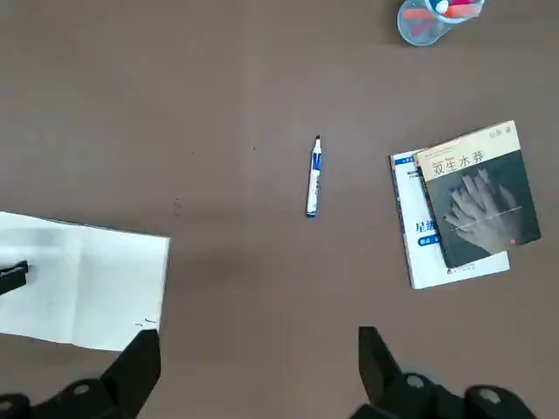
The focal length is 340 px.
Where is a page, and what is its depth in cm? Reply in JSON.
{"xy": [123, 266], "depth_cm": 57.1}
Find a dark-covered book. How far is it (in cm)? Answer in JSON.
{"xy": [474, 175], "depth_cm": 55.8}
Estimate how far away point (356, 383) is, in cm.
61.5
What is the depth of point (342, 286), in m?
0.597
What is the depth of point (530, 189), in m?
0.590
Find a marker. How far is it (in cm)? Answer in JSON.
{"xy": [317, 152], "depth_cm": 56.4}
